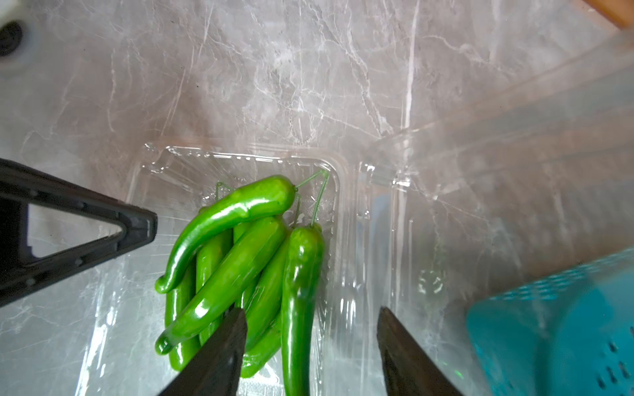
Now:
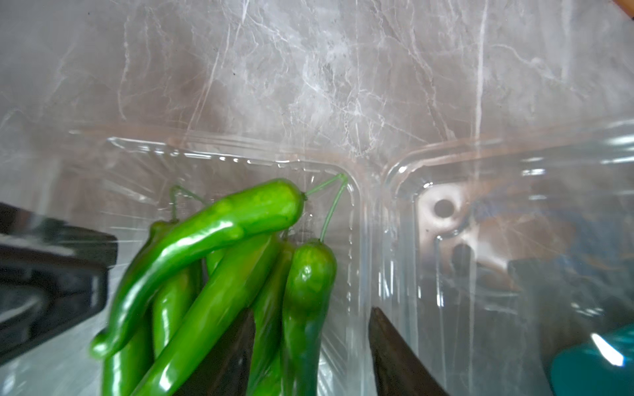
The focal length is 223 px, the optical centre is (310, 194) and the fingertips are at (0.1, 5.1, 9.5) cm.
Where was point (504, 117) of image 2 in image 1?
[433, 100]
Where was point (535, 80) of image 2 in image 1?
[463, 64]
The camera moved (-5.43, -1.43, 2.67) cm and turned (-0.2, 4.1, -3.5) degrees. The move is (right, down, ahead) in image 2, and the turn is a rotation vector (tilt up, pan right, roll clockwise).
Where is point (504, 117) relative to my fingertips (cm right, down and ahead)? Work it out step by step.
In image 1: (433, 100)
Lens distortion: small
Without the rotation = (433, 100) rotated by (0.2, -4.1, 3.5) degrees = (418, 109)
Shift in x = 418 − 504 = -86 px
Pixels from centre = 418 − 310 = 108 px
Depth = (focal length × move right − pixels from centre × move ahead) ÷ shift = (223 × (-5.43) − 108 × 2.67) ÷ (-86) = (-1210.89 − 288.36) ÷ (-86) = -1499.25 ÷ (-86) = 17.4 cm
Right of the camera ≈ 15.2 cm
Down from the camera ≈ -5.6 cm
From the fingertips = (right, down, depth) − fingertips = (15.2, -5.6, 17.4) − (0.1, 5.1, 9.5) = (15.1, -10.7, 7.9) cm
Between the fingers? no
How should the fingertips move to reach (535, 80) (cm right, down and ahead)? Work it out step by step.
In image 1: (463, 64)
Lens distortion: small
Without the rotation = (463, 64) rotated by (0.2, -4.1, 3.5) degrees = (448, 78)
Shift in x = 448 − 535 = -87 px
Pixels from centre = 448 − 310 = 138 px
Depth = (focal length × move right − pixels from centre × move ahead) ÷ shift = (223 × (-5.43) − 138 × 2.67) ÷ (-87) = (-1210.89 − 368.46) ÷ (-87) = -1579.35 ÷ (-87) = 18.2 cm
Right of the camera ≈ 18.5 cm
Down from the camera ≈ -8.7 cm
From the fingertips = (right, down, depth) − fingertips = (18.5, -8.7, 18.2) − (0.1, 5.1, 9.5) = (18.4, -13.8, 8.7) cm
Between the fingers? no
